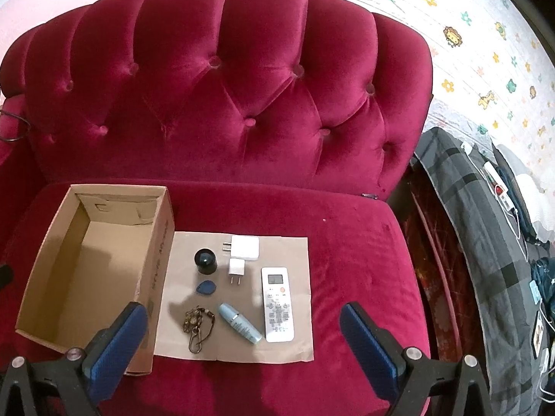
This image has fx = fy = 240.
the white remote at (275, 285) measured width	5 centimeters
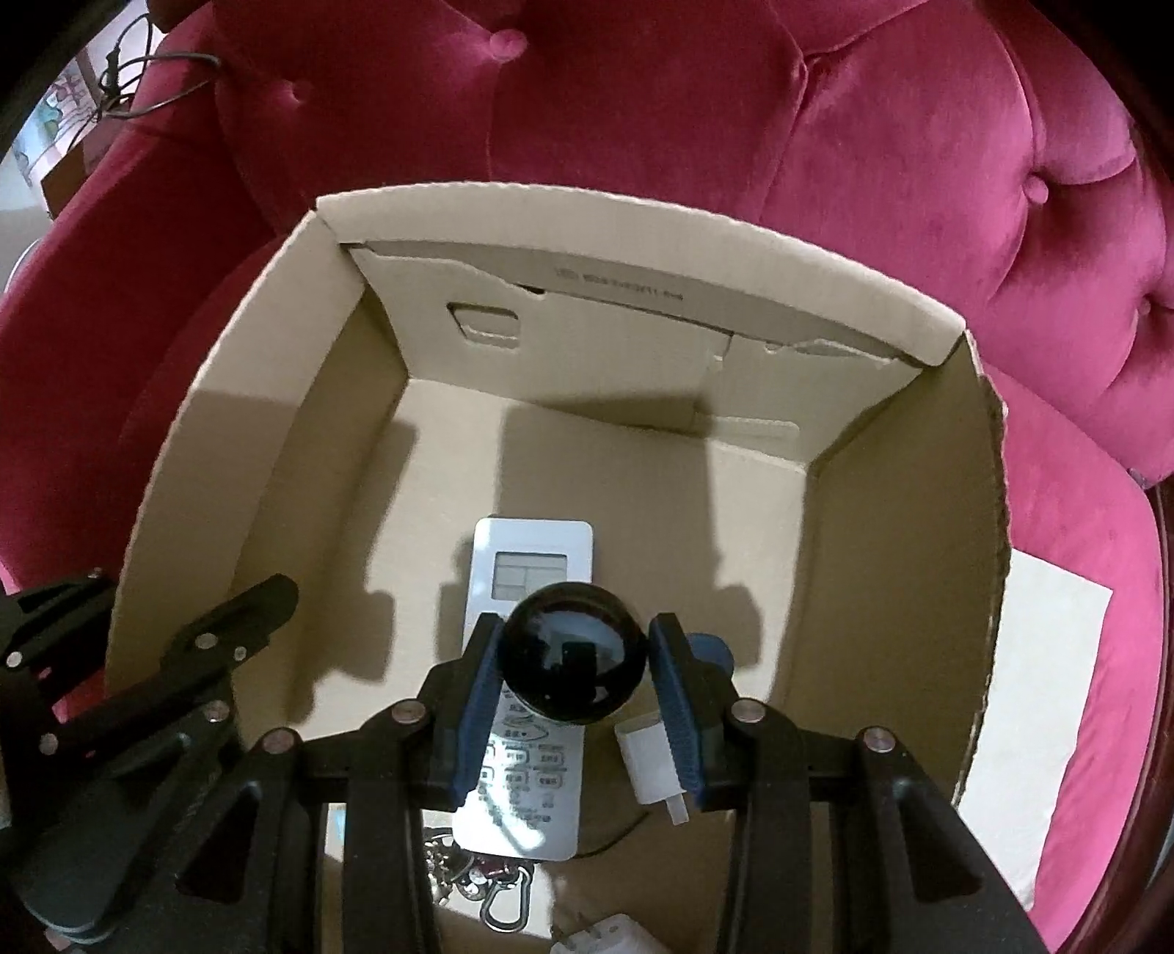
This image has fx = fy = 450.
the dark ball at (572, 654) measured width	4 centimeters
